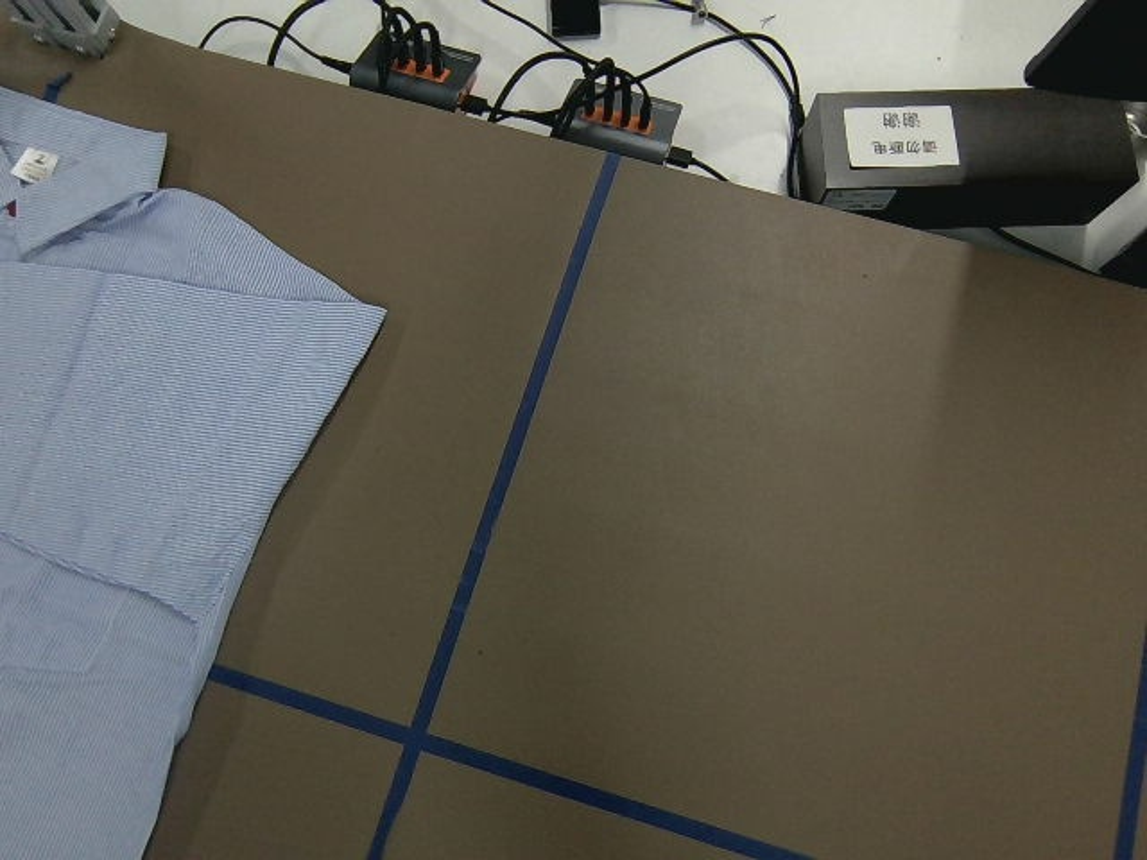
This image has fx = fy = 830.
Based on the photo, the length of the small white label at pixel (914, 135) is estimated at 8.0cm.
